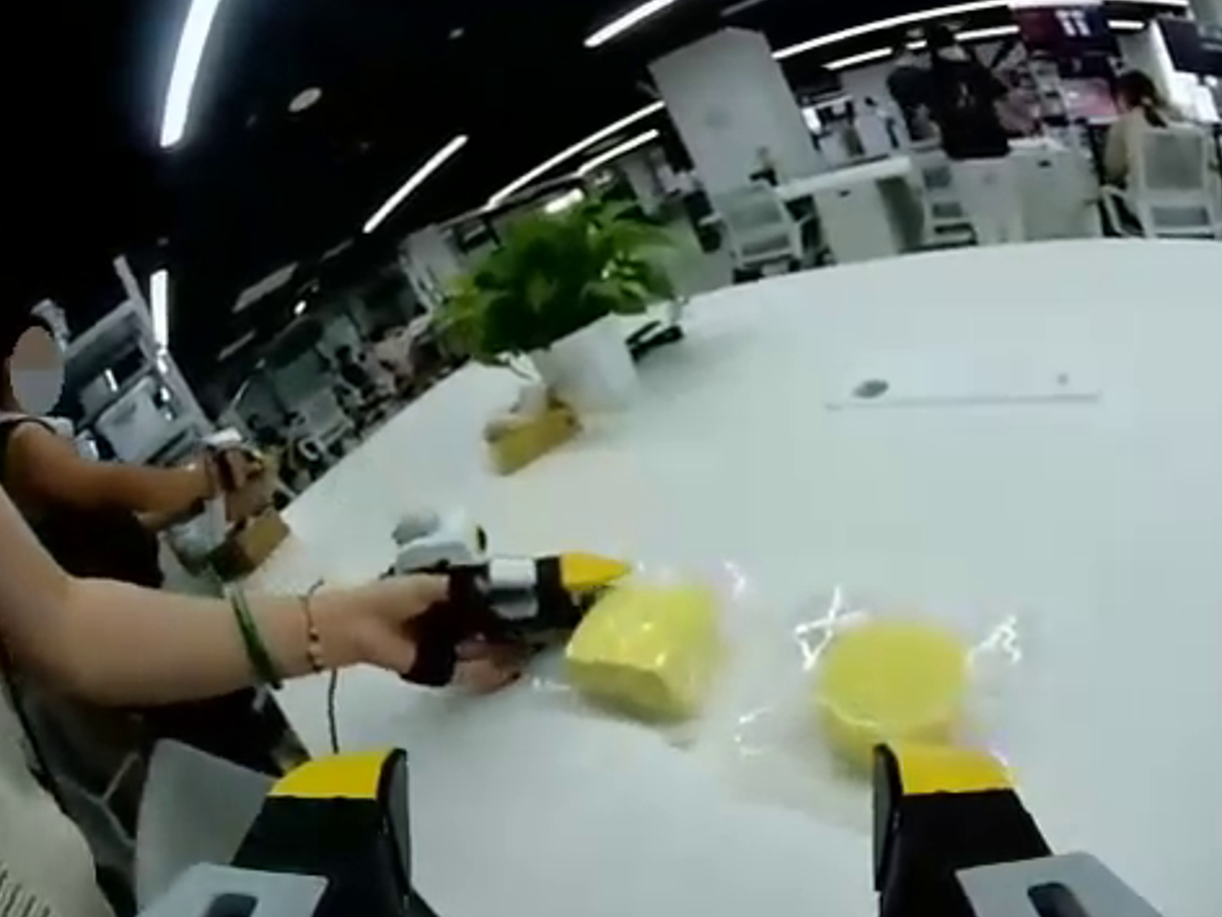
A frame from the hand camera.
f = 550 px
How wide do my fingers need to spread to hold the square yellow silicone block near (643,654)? About 9.2cm, judging by the image.
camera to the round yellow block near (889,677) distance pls That's 23.4cm.
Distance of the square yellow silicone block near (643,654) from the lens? Depth: 31.9cm.
